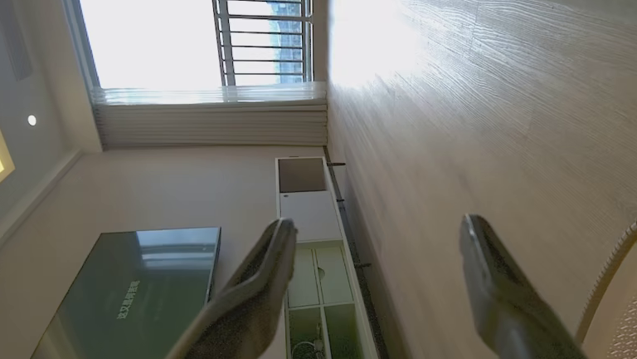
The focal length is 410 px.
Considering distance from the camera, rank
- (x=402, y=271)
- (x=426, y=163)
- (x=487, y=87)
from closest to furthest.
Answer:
(x=487, y=87), (x=426, y=163), (x=402, y=271)

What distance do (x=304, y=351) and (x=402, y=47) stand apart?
47.94 inches

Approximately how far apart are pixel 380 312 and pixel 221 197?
1531 millimetres

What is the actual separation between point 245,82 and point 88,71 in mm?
1243

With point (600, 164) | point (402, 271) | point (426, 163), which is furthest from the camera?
point (402, 271)

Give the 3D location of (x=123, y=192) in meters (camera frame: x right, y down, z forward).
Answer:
(-1.412, 0.092, 3.227)

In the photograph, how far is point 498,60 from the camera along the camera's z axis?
2.668ft

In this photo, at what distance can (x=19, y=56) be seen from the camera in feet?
10.686

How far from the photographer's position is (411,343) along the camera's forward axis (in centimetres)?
159.3

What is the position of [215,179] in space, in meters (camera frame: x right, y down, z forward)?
(-0.784, -0.003, 3.327)

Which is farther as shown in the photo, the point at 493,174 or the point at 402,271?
the point at 402,271

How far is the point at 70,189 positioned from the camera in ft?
10.834

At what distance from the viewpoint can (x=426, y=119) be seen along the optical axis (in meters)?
1.259

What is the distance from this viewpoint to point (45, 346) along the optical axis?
1.980 meters

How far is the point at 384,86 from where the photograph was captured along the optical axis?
1734 millimetres

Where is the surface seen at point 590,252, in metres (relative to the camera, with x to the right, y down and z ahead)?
(0.416, 0.113, 0.588)

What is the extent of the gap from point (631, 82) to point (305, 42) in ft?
10.884

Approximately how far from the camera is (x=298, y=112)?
3.639 meters

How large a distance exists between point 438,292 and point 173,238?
1804 mm

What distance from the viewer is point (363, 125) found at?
7.257ft

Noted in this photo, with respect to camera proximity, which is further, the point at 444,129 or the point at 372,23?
the point at 372,23

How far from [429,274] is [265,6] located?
9.458ft
